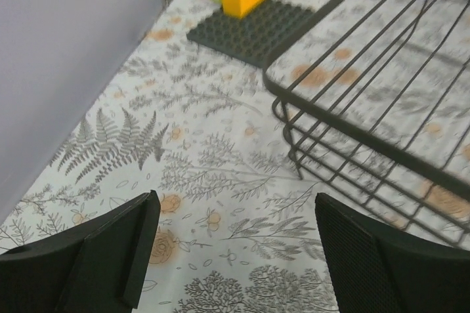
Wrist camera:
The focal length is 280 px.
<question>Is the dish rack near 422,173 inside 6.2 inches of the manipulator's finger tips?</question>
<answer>yes</answer>
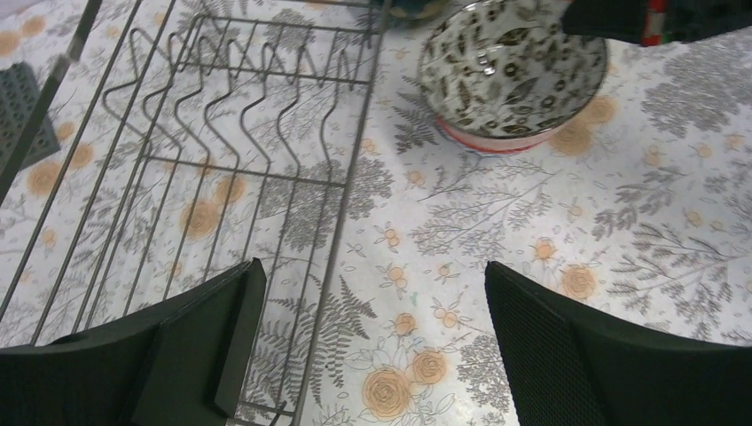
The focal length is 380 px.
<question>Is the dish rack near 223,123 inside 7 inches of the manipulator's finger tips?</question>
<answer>no</answer>
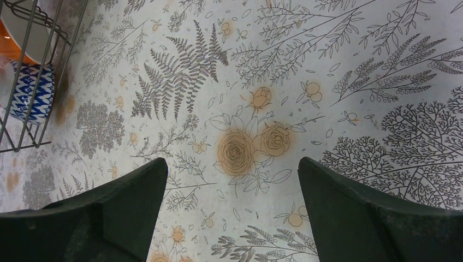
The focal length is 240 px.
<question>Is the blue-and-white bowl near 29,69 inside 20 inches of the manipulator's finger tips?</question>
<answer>yes</answer>
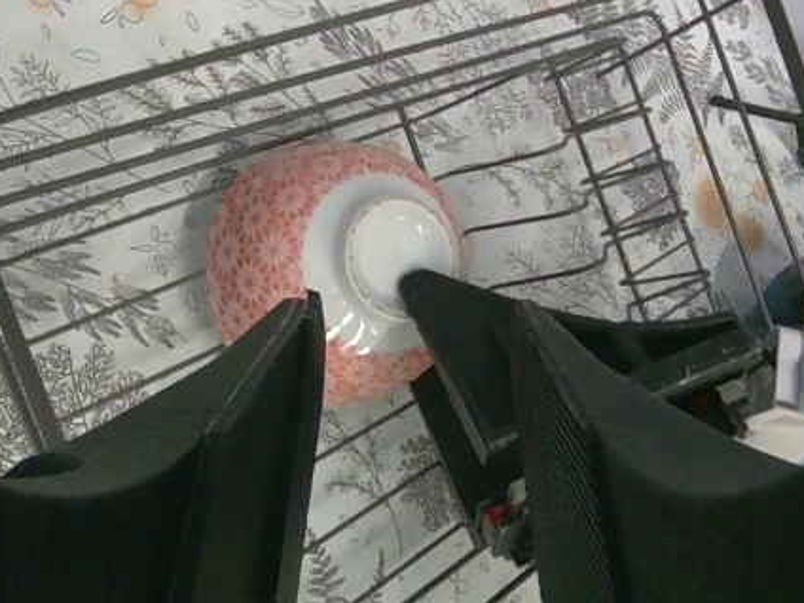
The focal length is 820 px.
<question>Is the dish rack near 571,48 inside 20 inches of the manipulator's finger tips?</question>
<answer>yes</answer>
